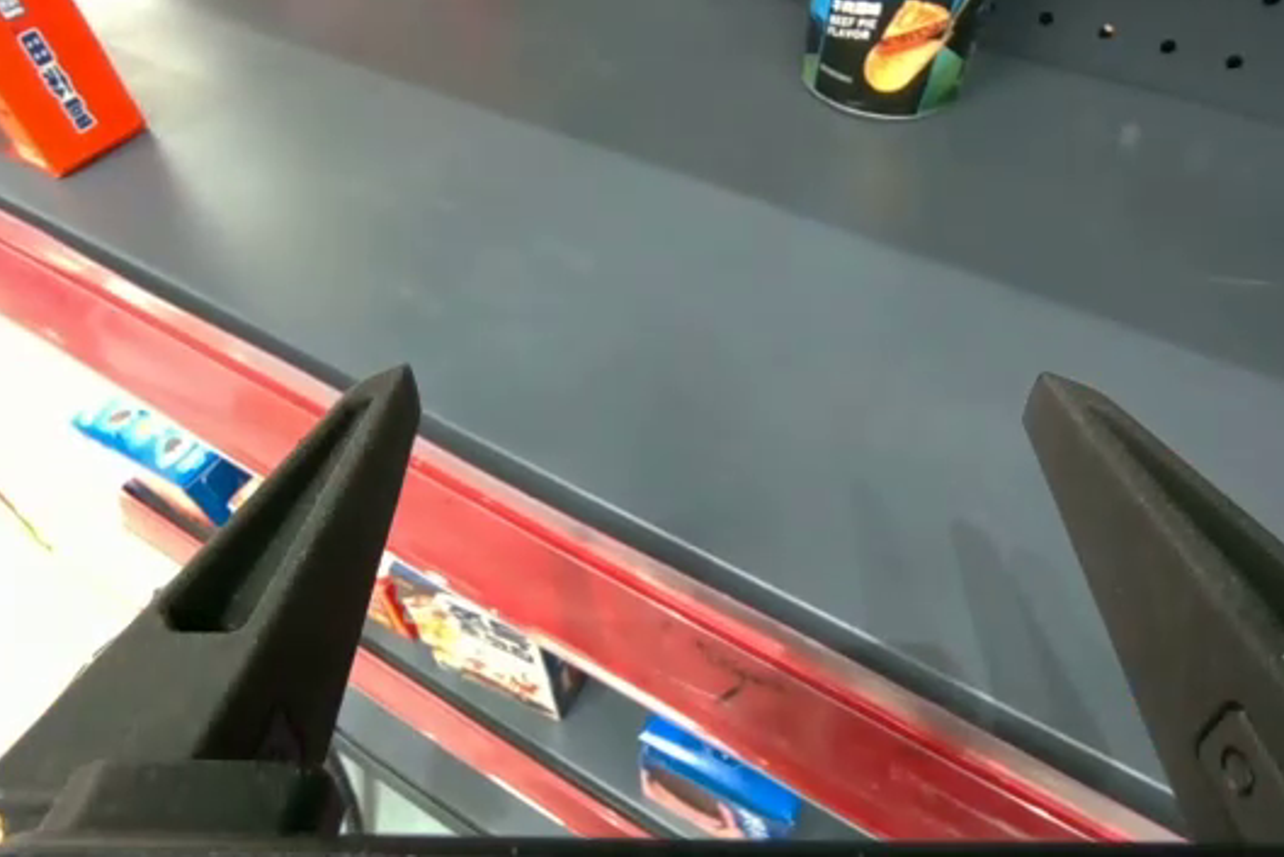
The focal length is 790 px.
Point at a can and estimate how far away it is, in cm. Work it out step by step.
Location: (894, 30)
Edge pixels: (807, 50), (969, 50)
Size in pixels = 969 - 807 = 162 px
Actual size: about 6.3 cm
Distance = focal length * actual size / size in pixels = 790 * 6.3 / 162 = 30.7 cm
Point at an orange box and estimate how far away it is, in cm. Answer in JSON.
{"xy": [8, 76], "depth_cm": 23.7}
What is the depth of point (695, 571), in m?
0.194
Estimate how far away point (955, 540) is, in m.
0.201
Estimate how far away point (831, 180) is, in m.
0.284
